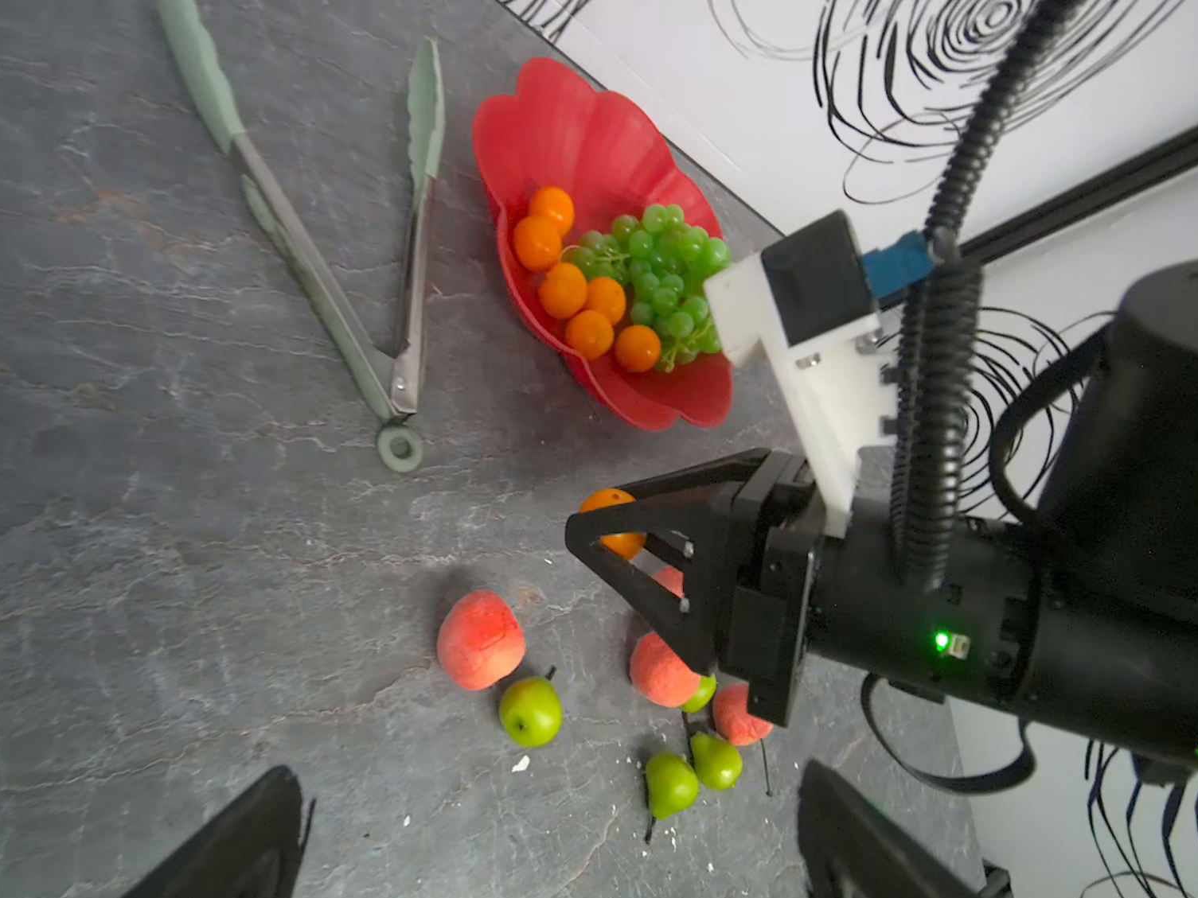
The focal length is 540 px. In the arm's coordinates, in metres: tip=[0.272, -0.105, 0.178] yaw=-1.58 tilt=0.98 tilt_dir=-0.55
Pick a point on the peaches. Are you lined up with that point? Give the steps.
Peaches: pixel (480, 641)
Spot straight below the gripper: (294, 730)
Error right in the image ≈ 0.067 m
Error up in the image ≈ 0.034 m
Image right, in the arm's axes = (cos(yaw), sin(yaw)) = (cos(-1.58), sin(-1.58)) = (-0.009, -1.000)
Image up, in the arm's axes = (-sin(yaw), cos(yaw)) = (1.000, -0.009)
Move = error right × image right + error up × image up = 0.067 × (-0.009, -1.000) + 0.034 × (1.000, -0.009) = (0.033, -0.067) m
New position = tip + move = (0.272, -0.105) + (0.033, -0.067) = (0.305, -0.172) m
Length of the move = √(0.033² + (-0.067)²) = 0.075 m
Lined up (within 0.02 m)? 0.075 ≥ 0.02, so no
